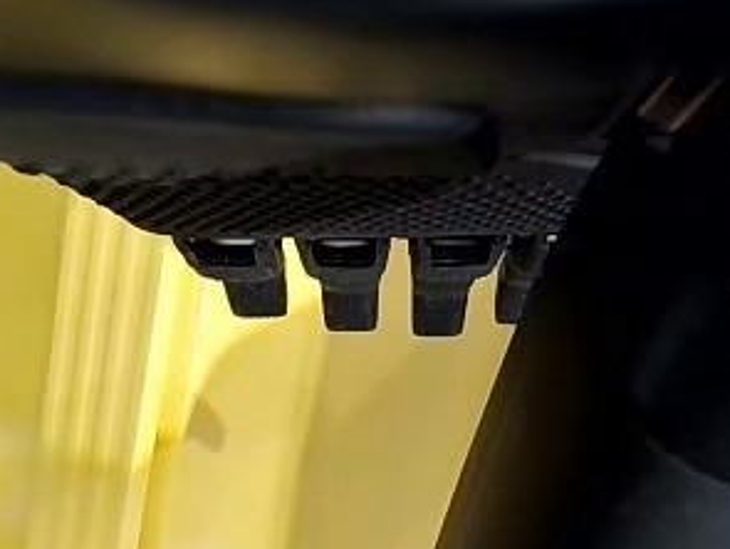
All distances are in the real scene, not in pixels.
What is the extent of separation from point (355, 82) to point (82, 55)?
0.78 inches

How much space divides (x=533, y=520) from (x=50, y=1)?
5.3 cm

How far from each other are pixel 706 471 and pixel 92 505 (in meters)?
0.260

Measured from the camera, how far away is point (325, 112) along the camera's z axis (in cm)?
6.3

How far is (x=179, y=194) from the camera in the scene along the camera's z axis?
3.52 inches

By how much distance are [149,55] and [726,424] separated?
0.049 metres

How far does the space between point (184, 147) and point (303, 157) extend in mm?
11

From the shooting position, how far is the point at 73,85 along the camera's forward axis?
62 mm

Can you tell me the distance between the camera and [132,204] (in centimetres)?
9.4

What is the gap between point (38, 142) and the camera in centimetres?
7.0

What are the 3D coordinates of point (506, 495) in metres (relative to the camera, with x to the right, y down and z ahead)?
(0.013, 0.020, 0.064)

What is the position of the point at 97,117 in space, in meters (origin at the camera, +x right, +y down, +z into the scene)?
(-0.022, -0.012, 0.065)

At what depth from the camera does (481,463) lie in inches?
2.72

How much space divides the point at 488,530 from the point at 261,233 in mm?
52

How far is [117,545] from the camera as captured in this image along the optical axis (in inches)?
10.45

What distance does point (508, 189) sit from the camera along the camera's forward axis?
0.275 ft

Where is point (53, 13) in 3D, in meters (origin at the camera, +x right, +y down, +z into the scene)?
(-0.021, -0.017, 0.055)

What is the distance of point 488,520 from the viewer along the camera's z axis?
6.6 centimetres
